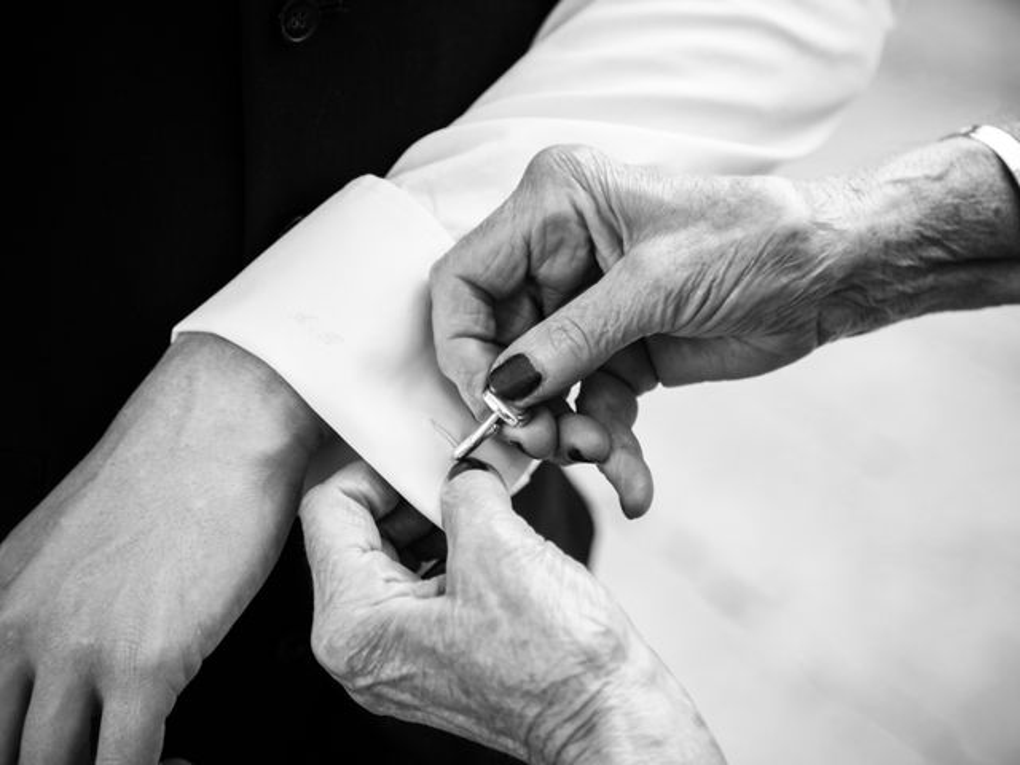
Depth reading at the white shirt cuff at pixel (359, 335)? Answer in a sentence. Along the camera's viewing axis, the white shirt cuff at pixel (359, 335) is 18.8 inches out.
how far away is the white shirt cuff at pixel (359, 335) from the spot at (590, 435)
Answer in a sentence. Going straight from the spot at (590, 435) to the white shirt cuff at pixel (359, 335) covers 3.4 inches.
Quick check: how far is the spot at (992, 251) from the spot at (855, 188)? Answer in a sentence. A straight line from the spot at (992, 251) to the spot at (855, 188) would be 2.4 inches long.
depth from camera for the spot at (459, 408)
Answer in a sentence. Looking through the camera, the spot at (459, 408) is about 19.2 inches away.
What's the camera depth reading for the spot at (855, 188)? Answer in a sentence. The distance from the camera to the spot at (855, 188) is 20.1 inches.
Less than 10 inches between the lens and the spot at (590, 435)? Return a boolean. false
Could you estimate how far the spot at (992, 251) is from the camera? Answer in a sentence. The range from the camera to the spot at (992, 251) is 20.8 inches.
